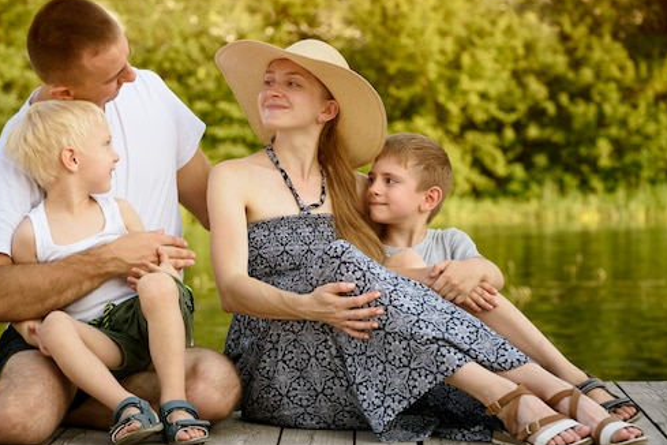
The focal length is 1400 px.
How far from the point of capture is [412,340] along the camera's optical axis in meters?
3.47

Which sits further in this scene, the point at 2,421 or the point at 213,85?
the point at 213,85

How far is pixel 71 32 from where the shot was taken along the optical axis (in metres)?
3.91

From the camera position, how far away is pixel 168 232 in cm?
418

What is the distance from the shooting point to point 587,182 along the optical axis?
2326cm

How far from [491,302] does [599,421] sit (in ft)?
1.69

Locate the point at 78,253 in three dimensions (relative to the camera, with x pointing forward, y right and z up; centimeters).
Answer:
(370, -68, -8)

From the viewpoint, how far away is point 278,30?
24.9m

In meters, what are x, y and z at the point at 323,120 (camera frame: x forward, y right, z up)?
(3.99, -0.03, 0.29)

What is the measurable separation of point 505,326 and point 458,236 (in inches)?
15.6

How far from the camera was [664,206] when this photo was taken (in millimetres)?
20918

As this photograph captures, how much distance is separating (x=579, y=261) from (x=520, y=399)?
9.49 m

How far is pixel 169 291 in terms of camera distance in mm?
3554

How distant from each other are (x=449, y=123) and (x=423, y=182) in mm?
19385

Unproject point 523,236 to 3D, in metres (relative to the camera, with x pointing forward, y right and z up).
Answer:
(15.91, 2.16, -0.16)

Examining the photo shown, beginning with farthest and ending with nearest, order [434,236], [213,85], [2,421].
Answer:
[213,85]
[434,236]
[2,421]

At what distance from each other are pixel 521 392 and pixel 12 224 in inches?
56.0

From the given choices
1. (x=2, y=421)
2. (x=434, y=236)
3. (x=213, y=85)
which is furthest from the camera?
(x=213, y=85)

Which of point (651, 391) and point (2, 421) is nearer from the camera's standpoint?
point (2, 421)

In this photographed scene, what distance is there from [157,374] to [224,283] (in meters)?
0.30

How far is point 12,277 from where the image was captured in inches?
143

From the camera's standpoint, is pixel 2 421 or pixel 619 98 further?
pixel 619 98

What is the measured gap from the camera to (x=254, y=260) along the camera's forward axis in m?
3.82
